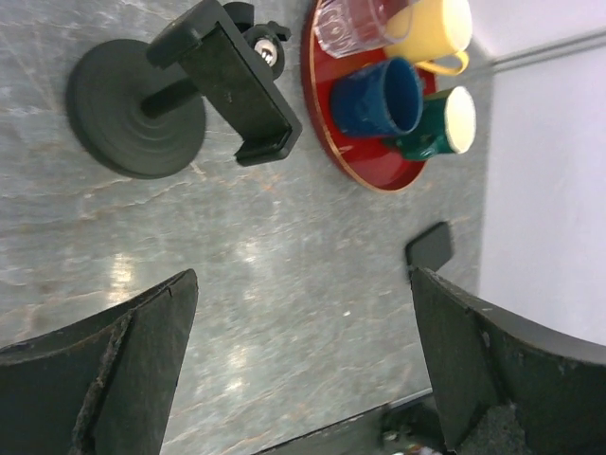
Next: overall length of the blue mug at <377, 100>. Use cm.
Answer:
11.5 cm
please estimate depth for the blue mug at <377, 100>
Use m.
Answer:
0.409 m
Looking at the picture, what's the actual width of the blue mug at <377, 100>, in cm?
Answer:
8.1 cm
